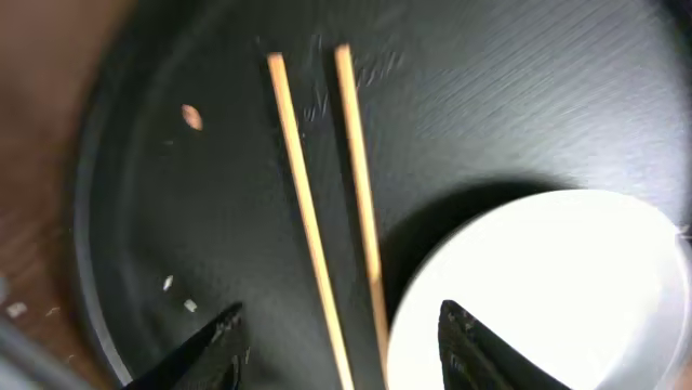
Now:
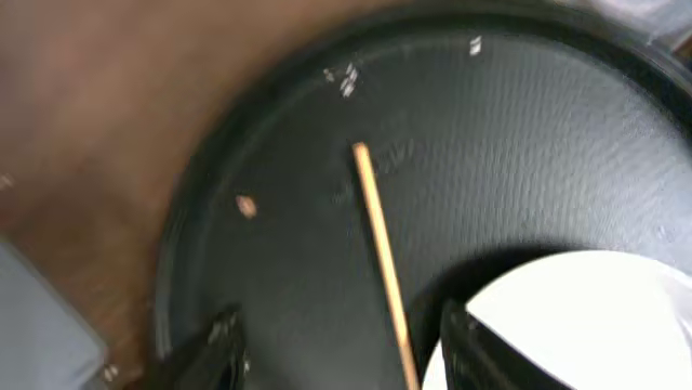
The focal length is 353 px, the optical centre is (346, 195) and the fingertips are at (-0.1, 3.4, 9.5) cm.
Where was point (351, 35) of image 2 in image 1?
out of view
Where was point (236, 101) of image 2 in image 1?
out of view
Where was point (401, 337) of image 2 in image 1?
[373, 275]
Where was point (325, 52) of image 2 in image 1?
out of view
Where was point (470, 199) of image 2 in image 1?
[462, 125]
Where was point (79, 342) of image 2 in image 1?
out of view
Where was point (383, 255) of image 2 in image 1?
[360, 185]
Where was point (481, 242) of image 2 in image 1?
[468, 174]
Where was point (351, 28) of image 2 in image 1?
out of view
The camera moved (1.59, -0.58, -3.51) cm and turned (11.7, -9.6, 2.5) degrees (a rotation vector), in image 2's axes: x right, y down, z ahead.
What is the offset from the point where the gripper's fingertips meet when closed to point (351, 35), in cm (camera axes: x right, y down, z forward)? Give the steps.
Same point in image 1: out of view, so can't triangulate
Depth by eye ~ 19.7 cm
Right of the camera = (x - centre x) * depth / focal length = (351 - 346) * 19.7 / 353 = 0.3 cm
Down from the camera = (y - centre y) * depth / focal length = (35 - 195) * 19.7 / 353 = -8.9 cm
From the fingertips = (right, down, depth) - fingertips = (0.3, -8.9, 19.7) - (-0.1, 3.4, 9.5) = (0.4, -12.3, 10.2) cm
If I closed now, would that point be between the fingertips? no
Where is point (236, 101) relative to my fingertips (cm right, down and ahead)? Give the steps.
Same point in image 1: out of view, so can't triangulate
Depth by eye ~ 19.6 cm
Right of the camera = (x - centre x) * depth / focal length = (236 - 346) * 19.6 / 353 = -6.1 cm
Down from the camera = (y - centre y) * depth / focal length = (101 - 195) * 19.6 / 353 = -5.2 cm
From the fingertips = (right, down, depth) - fingertips = (-6.1, -5.2, 19.6) - (-0.1, 3.4, 9.5) = (-6.0, -8.6, 10.1) cm
If I closed now, would that point be between the fingertips? no
